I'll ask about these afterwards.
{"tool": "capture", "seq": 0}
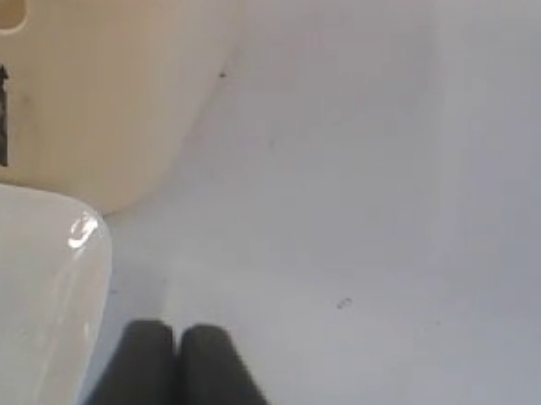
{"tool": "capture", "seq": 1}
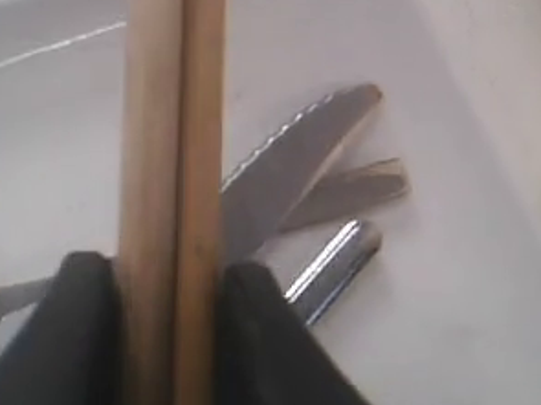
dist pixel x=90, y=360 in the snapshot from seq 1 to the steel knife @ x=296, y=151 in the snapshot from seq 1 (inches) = 5.2
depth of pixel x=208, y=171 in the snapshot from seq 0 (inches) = 16.7
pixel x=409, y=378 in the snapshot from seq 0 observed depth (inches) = 13.3
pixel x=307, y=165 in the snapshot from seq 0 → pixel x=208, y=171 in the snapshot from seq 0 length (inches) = 1.9
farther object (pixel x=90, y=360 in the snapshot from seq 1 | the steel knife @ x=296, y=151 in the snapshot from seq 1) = steel knife @ x=296, y=151 in the snapshot from seq 1
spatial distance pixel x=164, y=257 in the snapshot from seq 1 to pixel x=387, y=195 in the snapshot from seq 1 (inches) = 5.1
